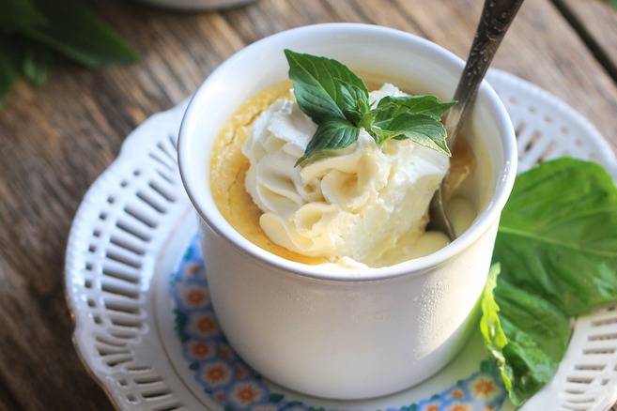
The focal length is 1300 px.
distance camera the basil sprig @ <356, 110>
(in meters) Its depth is about 0.316m.
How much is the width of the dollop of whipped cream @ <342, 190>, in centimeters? My estimate is 5.3cm.
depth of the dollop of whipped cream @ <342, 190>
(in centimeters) Maybe 31.6cm.
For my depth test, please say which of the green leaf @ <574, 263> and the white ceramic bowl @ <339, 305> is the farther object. I'd go with the green leaf.
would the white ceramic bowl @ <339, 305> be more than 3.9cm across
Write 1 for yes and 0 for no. 1
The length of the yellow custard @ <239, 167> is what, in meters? It measures roughly 0.068m.
